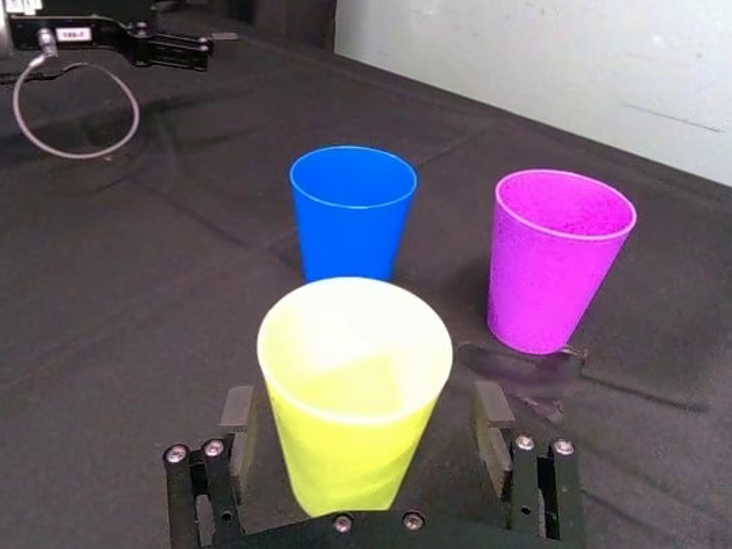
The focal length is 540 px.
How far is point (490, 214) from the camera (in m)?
0.397
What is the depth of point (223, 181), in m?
0.422
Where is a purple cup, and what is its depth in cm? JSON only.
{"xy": [546, 239], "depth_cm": 23.4}
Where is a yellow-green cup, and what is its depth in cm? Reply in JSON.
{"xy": [353, 348], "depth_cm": 21.2}
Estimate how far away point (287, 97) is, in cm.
57.1
